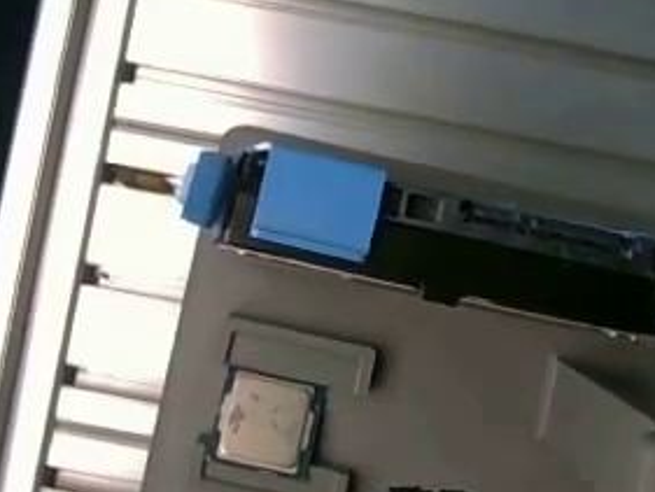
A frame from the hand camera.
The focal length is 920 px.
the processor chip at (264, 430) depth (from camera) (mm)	340
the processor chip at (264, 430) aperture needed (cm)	3.4
